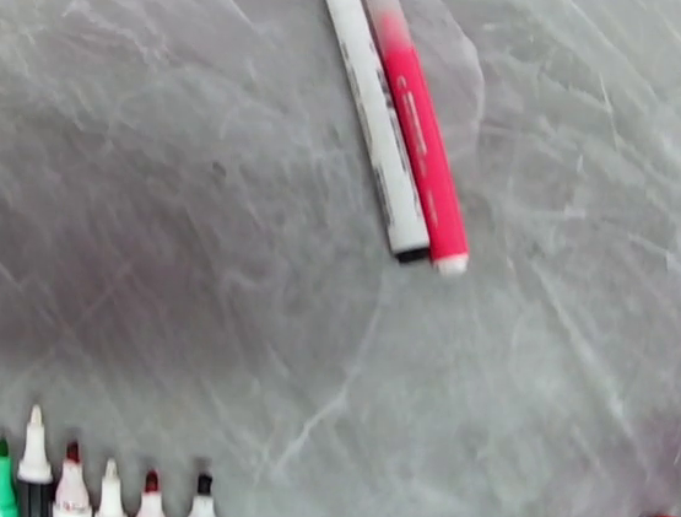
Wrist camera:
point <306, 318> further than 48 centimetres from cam Nope.
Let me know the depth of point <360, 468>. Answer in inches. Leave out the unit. 7.6
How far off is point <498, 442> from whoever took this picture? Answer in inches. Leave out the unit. 8.3
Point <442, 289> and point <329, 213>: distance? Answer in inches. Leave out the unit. 2.2
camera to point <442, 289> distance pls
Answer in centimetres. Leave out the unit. 21.3
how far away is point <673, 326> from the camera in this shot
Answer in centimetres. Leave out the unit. 25.6
